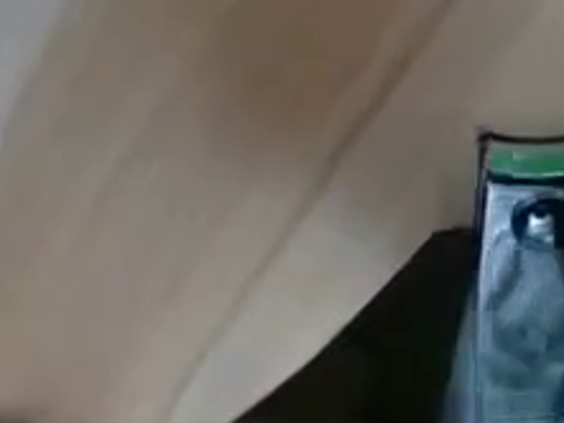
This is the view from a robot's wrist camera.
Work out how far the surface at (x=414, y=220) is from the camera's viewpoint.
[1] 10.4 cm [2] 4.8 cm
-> 1
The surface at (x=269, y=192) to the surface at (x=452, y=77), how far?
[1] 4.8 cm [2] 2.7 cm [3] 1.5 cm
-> 2
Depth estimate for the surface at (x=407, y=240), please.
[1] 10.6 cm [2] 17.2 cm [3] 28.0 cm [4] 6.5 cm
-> 1
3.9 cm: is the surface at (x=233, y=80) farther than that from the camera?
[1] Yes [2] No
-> 1
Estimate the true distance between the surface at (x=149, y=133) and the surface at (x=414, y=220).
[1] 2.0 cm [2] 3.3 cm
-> 2
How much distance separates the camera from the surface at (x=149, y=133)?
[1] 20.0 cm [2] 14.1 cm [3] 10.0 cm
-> 3
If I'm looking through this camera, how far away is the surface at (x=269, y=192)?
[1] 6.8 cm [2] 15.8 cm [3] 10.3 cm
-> 3
